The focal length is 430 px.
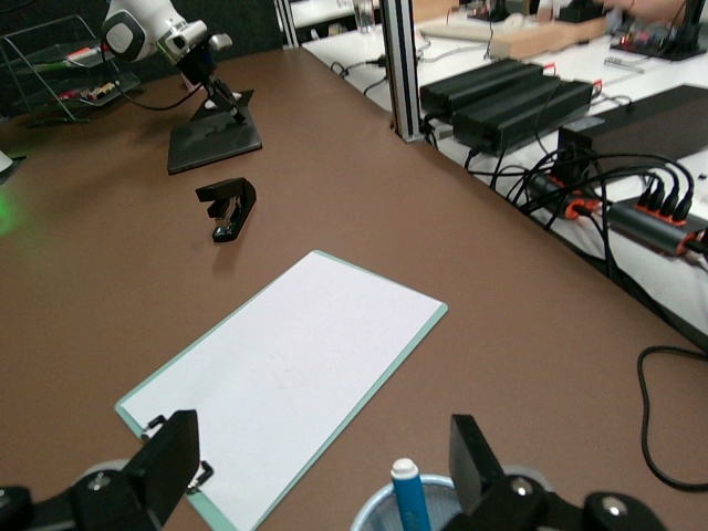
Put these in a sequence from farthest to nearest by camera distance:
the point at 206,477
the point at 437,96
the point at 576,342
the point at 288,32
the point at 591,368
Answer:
the point at 288,32
the point at 437,96
the point at 576,342
the point at 591,368
the point at 206,477

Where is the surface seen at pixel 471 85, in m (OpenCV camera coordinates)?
(0.240, -0.378, 0.886)

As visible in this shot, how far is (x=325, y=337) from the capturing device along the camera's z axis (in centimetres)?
47.5

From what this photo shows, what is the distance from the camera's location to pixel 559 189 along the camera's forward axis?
0.55 m

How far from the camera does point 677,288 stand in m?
0.46

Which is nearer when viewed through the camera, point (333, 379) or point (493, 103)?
point (333, 379)

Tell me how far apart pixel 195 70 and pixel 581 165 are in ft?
2.69

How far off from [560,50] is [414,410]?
1.18 meters

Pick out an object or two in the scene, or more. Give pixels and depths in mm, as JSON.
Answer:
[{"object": "blue marker", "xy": [408, 496], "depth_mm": 233}]

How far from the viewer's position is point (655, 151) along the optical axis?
62.5 centimetres

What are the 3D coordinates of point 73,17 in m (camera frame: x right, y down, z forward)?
(-0.964, -0.854, 1.447)

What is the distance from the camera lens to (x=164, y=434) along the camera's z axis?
0.13 m

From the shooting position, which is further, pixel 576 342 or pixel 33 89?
pixel 33 89

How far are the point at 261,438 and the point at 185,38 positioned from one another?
0.84 meters

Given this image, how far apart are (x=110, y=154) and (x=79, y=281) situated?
1.938 ft

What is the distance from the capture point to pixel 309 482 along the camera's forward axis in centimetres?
35.4

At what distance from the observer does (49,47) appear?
1469 mm

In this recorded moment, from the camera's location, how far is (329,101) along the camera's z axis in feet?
3.72
